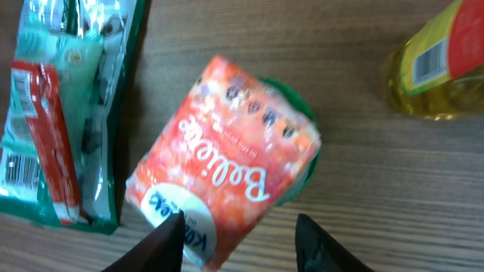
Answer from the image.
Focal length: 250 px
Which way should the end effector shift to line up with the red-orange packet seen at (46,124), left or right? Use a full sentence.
To reach the red-orange packet seen at (46,124), the hand has to go left.

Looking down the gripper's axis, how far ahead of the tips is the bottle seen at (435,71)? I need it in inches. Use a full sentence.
The forward offset of the bottle seen at (435,71) from the gripper's fingertips along the approach axis is 1.7in.

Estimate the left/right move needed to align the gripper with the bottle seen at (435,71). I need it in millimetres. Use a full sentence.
The lateral move that lines the hand up with the bottle seen at (435,71) is 91mm right.

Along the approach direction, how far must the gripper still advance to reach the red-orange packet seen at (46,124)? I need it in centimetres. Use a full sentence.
Along the tool axis, the red-orange packet seen at (46,124) sits beyond the tool tip by 9.6cm.

